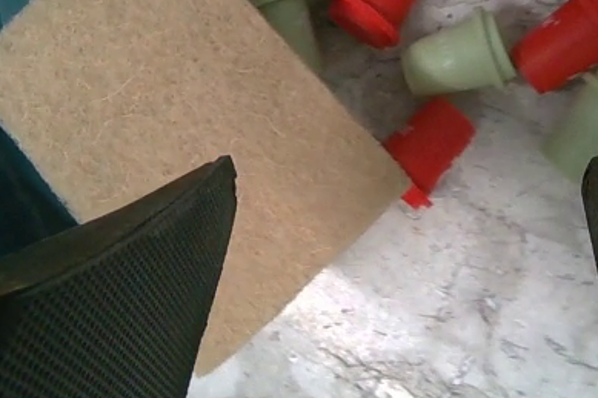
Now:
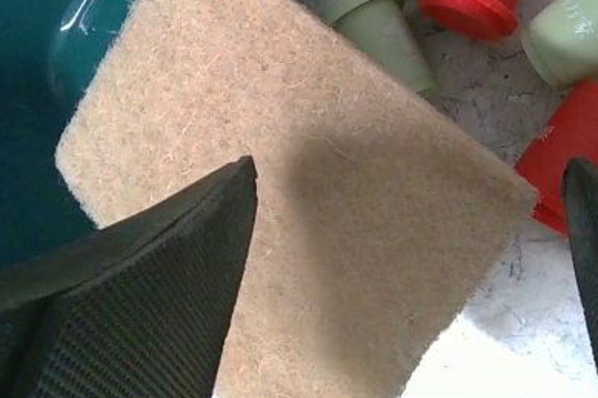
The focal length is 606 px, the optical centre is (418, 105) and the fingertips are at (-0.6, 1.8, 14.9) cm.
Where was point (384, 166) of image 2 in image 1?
[308, 146]
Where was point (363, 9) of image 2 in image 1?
[283, 2]
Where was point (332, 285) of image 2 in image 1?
[253, 223]
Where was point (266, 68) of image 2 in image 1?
[218, 49]
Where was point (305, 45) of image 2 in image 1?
[256, 41]
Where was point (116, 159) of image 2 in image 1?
[45, 88]
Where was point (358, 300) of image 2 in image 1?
[274, 236]
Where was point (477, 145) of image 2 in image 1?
[379, 148]
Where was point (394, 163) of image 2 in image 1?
[316, 146]
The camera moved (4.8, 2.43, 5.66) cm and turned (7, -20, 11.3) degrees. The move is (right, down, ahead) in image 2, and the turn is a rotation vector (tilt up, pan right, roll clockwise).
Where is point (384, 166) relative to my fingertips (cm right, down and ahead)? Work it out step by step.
Match in image 1: (308, 146)
Lens distortion: small
Corrected for the turn = (308, 146) rotated by (-7, 20, -11.3) degrees = (539, 222)
Disparity in x = 539 - 384 = 155 px
Pixels from centre = 539 - 418 = 121 px
Depth = (focal length * move right - pixels from centre * move ahead) / disparity = (606 * 4.8 - 121 * 5.66) / 155 = (2908.8 - 684.86) / 155 = 2223.94 / 155 = 14.3 cm
Right of the camera = (x - centre x) * depth / focal length = (384 - 418) * 14.3 / 606 = -0.8 cm
Down from the camera = (y - centre y) * depth / focal length = (166 - 105) * 14.3 / 606 = 1.4 cm
Offset = (right, down, depth) - fingertips = (-0.8, 1.4, 14.3) - (-0.6, 1.8, 14.9) = (-0.2, -0.4, -0.6) cm
Between the fingers? yes
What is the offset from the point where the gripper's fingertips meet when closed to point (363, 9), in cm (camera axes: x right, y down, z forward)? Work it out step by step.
Match in image 1: (283, 2)
Lens distortion: small
Corrected for the turn = (283, 2) rotated by (-7, 20, -11.3) degrees = (487, 85)
Disparity in x = 487 - 363 = 124 px
Pixels from centre = 487 - 418 = 69 px
Depth = (focal length * move right - pixels from centre * move ahead) / disparity = (606 * 4.8 - 69 * 5.66) / 124 = (2908.8 - 390.54) / 124 = 2518.26 / 124 = 20.3 cm
Right of the camera = (x - centre x) * depth / focal length = (363 - 418) * 20.3 / 606 = -1.8 cm
Down from the camera = (y - centre y) * depth / focal length = (9 - 105) * 20.3 / 606 = -3.2 cm
Offset = (right, down, depth) - fingertips = (-1.8, -3.2, 20.3) - (-0.6, 1.8, 14.9) = (-1.2, -5.0, 5.4) cm
Between the fingers? no
